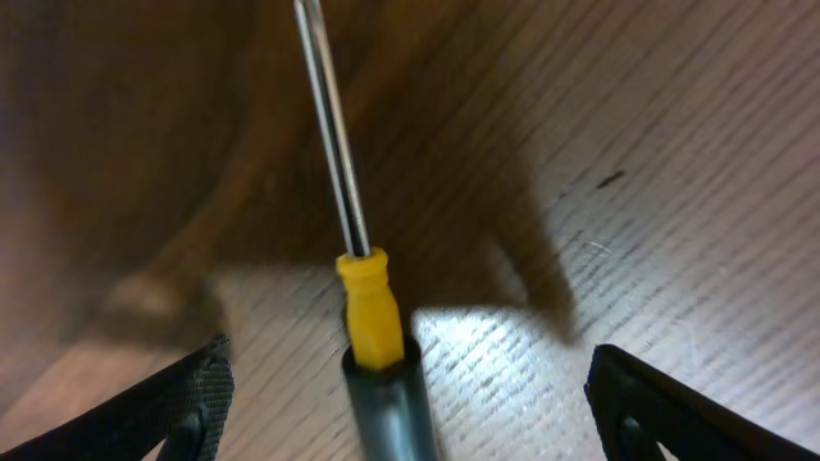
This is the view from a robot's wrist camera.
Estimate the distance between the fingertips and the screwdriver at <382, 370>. 1.0 cm.
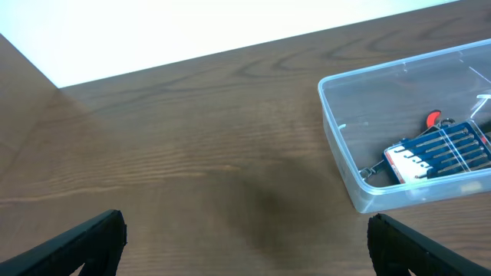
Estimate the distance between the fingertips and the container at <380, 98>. 41.5 cm.
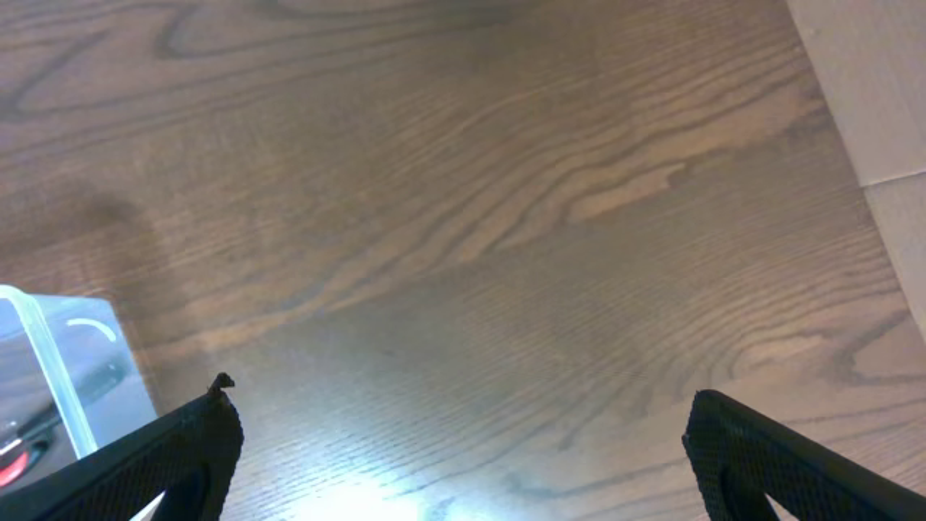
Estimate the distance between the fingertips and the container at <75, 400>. 30.9 cm.
